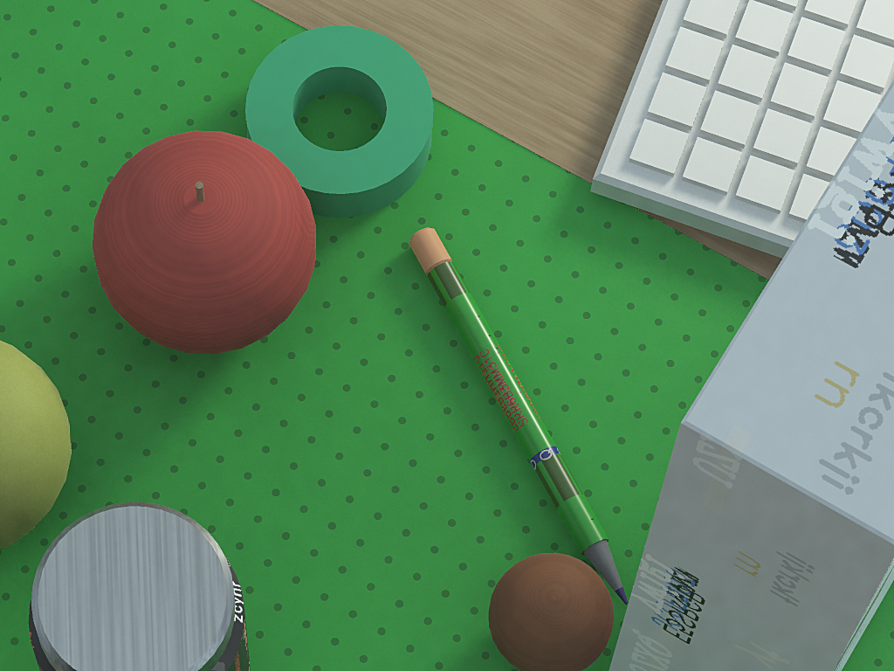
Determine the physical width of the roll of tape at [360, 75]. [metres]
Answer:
0.066 metres.
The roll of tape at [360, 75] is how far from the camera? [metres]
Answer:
1.043 metres.
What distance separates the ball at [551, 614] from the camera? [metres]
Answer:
0.948 metres.
